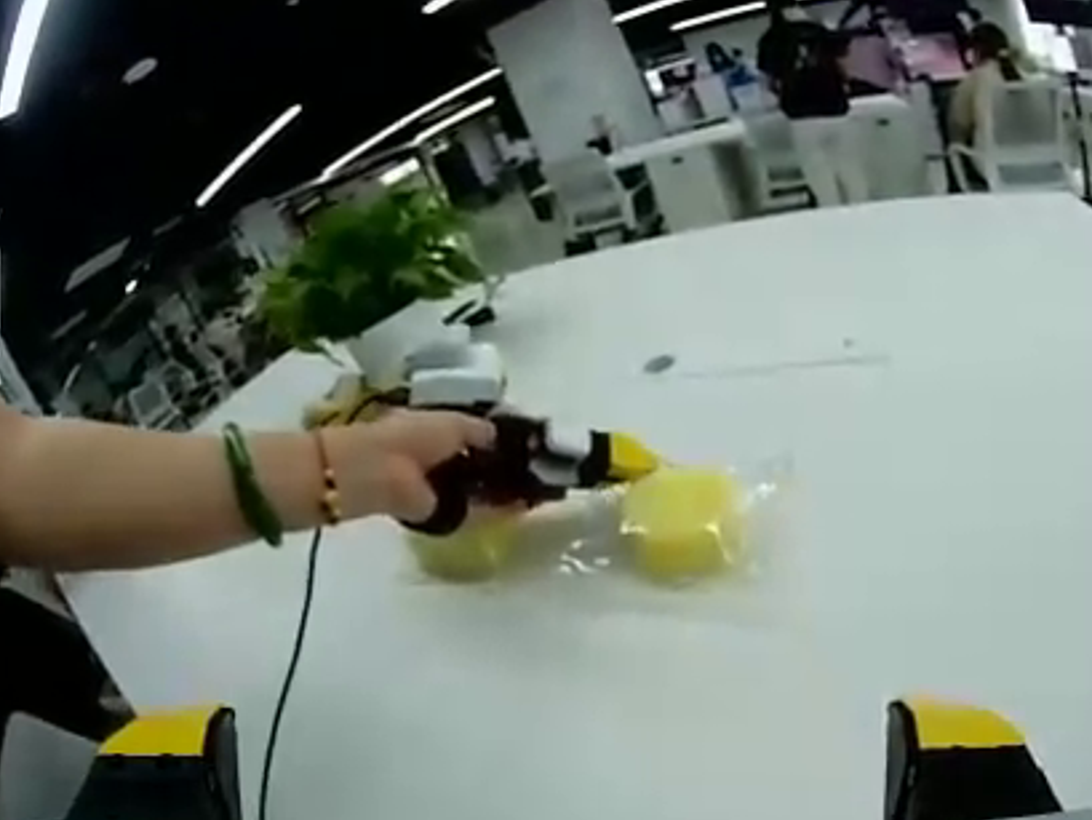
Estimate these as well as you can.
- In this frame rotated by 180 degrees, is the potted plant at (x=380, y=255) to the left or right of the round yellow block at (x=682, y=514)?
- Right.
- A horizontal line sweeps up the photo from the bottom edge. Which of the potted plant at (x=380, y=255) or the round yellow block at (x=682, y=514) does it touch first?
- The round yellow block.
- If this scene were split into depth-ordered layers for compositing, would the layer for the round yellow block at (x=682, y=514) sit below the layer for the potted plant at (x=380, y=255)?
- No.
- If this photo were turned upside down, would the potted plant at (x=380, y=255) show up to the right or left of the round yellow block at (x=682, y=514)?
- Right.
- Pulled directly away from the camera, would the potted plant at (x=380, y=255) lead the way ahead of the round yellow block at (x=682, y=514)?
- Yes.
